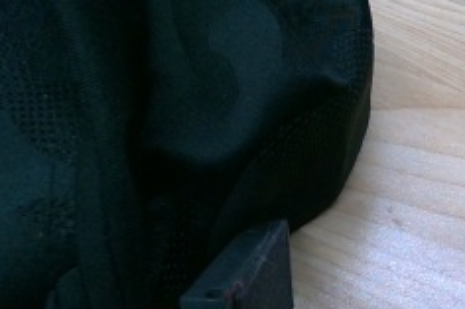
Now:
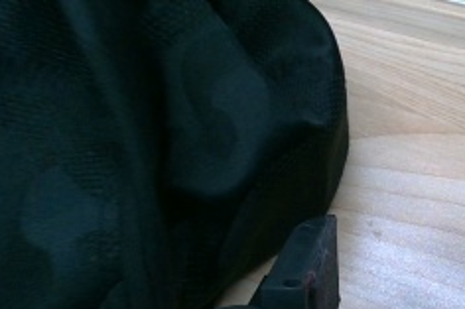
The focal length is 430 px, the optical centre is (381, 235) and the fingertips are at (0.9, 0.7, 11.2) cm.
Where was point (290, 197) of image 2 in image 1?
[300, 173]
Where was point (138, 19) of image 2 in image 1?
out of view
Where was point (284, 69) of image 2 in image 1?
[301, 16]
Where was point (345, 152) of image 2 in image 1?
[366, 124]
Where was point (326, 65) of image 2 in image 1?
[352, 14]
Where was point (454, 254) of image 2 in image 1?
out of view
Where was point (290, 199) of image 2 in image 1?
[300, 175]
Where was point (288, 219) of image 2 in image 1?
[295, 199]
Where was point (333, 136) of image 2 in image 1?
[357, 101]
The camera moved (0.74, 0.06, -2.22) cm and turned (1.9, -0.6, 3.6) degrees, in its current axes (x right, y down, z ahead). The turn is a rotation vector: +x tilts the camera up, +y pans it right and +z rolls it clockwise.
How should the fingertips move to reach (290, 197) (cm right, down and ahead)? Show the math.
Match in image 1: (300, 173)
Lens distortion: small
Without the rotation = (300, 173) rotated by (-1.9, 0.6, -3.6) degrees = (302, 193)
Disparity in x = 302 - 290 = 12 px
Pixels from centre = 302 - 381 = -79 px
Depth = (focal length * move right - pixels from centre * move ahead) / disparity = (430 * 0.74 - (-79) * (-2.22)) / 12 = (318.2 - 175.38) / 12 = 142.82 / 12 = 11.9 cm
Right of the camera = (x - centre x) * depth / focal length = (290 - 381) * 11.9 / 430 = -2.5 cm
Down from the camera = (y - centre y) * depth / focal length = (197 - 235) * 11.9 / 430 = -1.1 cm
Offset = (right, down, depth) - fingertips = (-2.5, -1.1, 11.9) - (0.9, 0.7, 11.2) = (-3.4, -1.8, 0.7) cm
Between the fingers? maybe
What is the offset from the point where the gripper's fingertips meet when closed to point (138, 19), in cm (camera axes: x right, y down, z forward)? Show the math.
Match in image 1: out of view, so can't triangulate
Depth by eye ≈ 9.9 cm
Right of the camera = (x - centre x) * depth / focal length = (138 - 381) * 9.9 / 430 = -5.6 cm
Down from the camera = (y - centre y) * depth / focal length = (19 - 235) * 9.9 / 430 = -5.0 cm
Offset = (right, down, depth) - fingertips = (-5.6, -5.0, 9.9) - (0.9, 0.7, 11.2) = (-6.5, -5.7, -1.3) cm
Between the fingers? no
